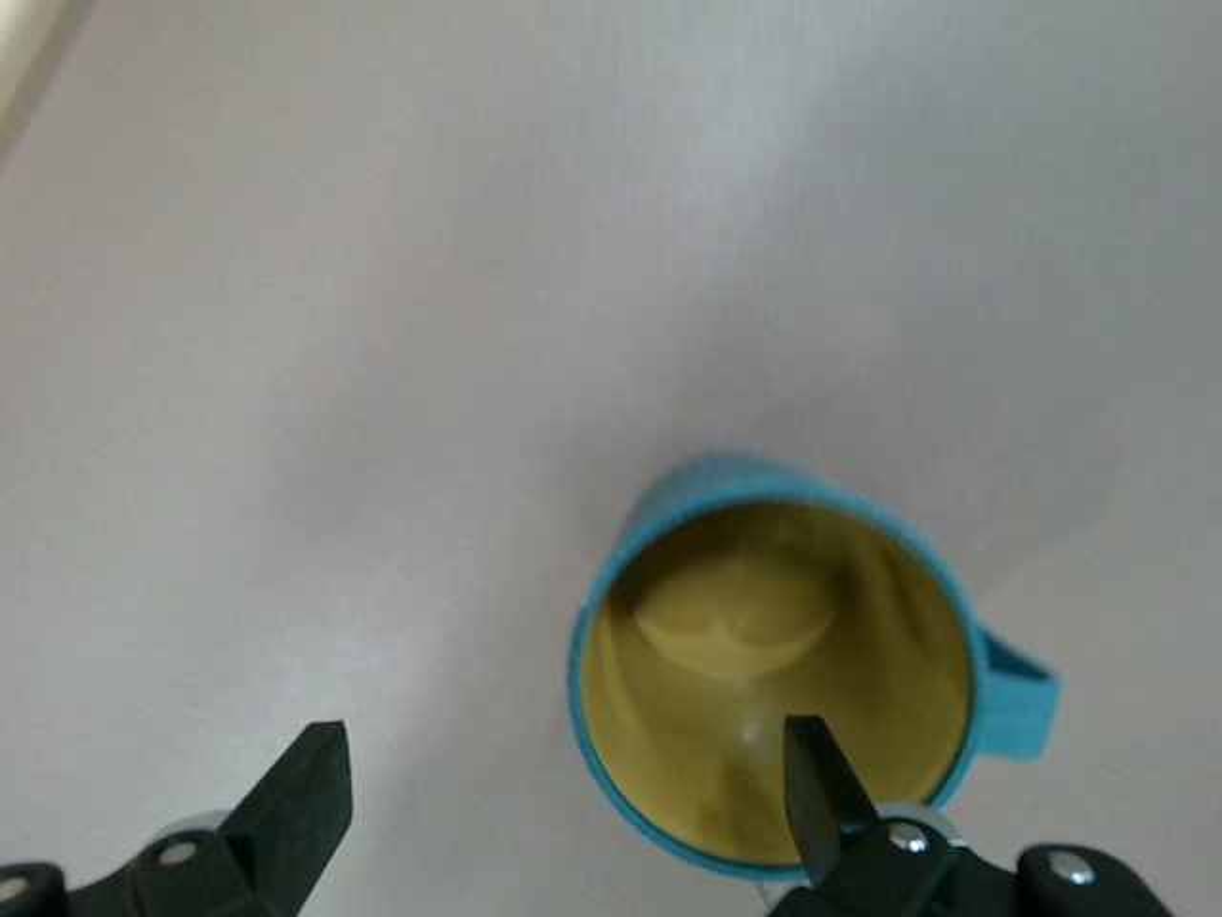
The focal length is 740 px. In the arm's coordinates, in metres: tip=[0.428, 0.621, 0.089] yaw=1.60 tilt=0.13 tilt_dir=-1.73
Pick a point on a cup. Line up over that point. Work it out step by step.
Cup: at (774, 660)
Going straight down, the gripper lands at: (586, 681)
Error right in the picture ~ 0.052 m
Error up in the picture ~ -0.009 m (measured in the arm's xy plane; from this camera angle, the point appears above the landing spot)
Picture right, in the arm's axes = (cos(yaw), sin(yaw)) = (cos(1.60), sin(1.60)) = (-0.029, 1.000)
Picture up, in the arm's axes = (-sin(yaw), cos(yaw)) = (-1.000, -0.029)
Move = error right * picture right + error up * picture up = 0.052 * (-0.029, 1.000) + (-0.009) * (-1.000, -0.029) = (0.007, 0.052) m
Goal = tip + move = (0.428, 0.621) + (0.007, 0.052) = (0.435, 0.673) m
Distance to move = sqrt(0.007**2 + 0.052**2) = 0.052 m
Already lined up (within 0.02 m)? 0.052 >= 0.02, so no
